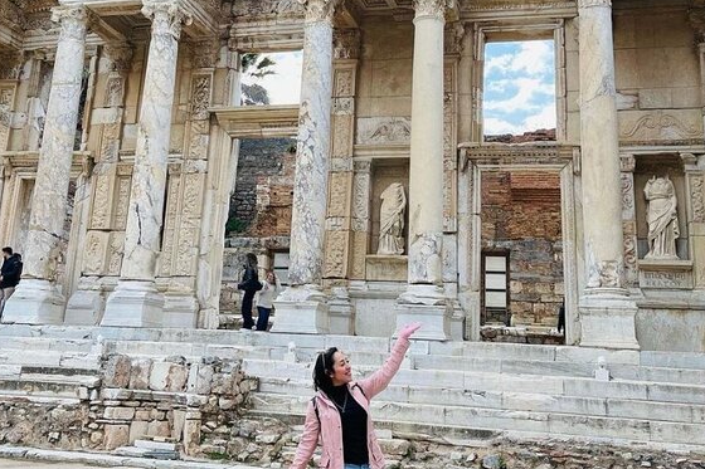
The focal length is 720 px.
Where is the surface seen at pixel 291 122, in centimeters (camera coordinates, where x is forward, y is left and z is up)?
(1724, 148, 270)

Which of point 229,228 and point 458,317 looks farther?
point 229,228

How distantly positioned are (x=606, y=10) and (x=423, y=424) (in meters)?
8.77

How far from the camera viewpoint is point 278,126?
17.3 meters

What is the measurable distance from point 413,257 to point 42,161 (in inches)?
334

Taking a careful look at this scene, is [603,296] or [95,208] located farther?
[95,208]

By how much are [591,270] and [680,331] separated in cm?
300

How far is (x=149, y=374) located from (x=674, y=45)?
41.8ft

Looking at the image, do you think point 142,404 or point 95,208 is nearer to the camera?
point 142,404

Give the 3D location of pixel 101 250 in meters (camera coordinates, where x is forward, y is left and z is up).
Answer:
(17.25, 6.11, -0.40)

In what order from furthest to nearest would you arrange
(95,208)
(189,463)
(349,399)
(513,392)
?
(95,208) > (513,392) > (189,463) > (349,399)

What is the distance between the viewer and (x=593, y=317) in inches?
477

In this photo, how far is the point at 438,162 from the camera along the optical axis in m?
13.5

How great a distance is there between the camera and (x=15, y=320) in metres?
14.5

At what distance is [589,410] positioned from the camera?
933 cm

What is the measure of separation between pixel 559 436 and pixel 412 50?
1050 cm

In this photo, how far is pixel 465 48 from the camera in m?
16.3

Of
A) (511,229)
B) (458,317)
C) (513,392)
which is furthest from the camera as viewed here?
(511,229)

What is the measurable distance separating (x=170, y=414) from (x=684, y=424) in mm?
6293

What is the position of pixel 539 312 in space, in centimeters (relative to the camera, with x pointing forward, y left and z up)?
(2422, -625, -261)

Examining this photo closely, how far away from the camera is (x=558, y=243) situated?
986 inches

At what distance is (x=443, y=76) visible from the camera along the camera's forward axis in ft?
50.7

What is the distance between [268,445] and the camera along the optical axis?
28.8 ft
